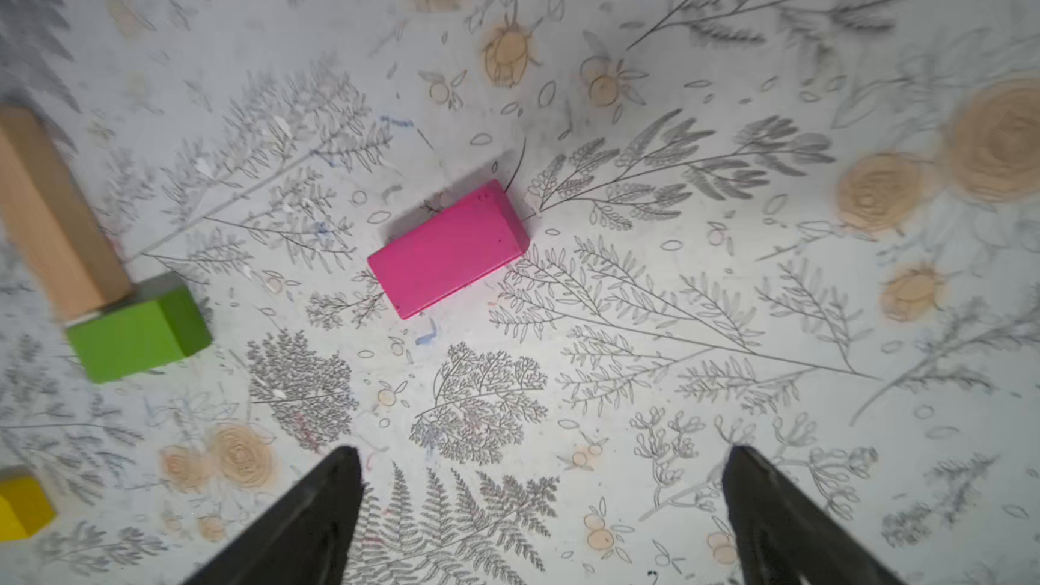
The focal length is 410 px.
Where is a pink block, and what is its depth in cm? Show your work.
Position in the image: (449, 249)
Opposite edges: (384, 291), (515, 212)
Size in the image = √((515 - 384)² + (291 - 212)²) = 153 px
Real size ≈ 6.2 cm
Depth = focal length · real size / size in the image = 410 · 6.2 / 153 = 16.6 cm
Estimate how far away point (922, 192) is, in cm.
14.4
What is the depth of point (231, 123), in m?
0.175
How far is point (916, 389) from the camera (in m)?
0.160
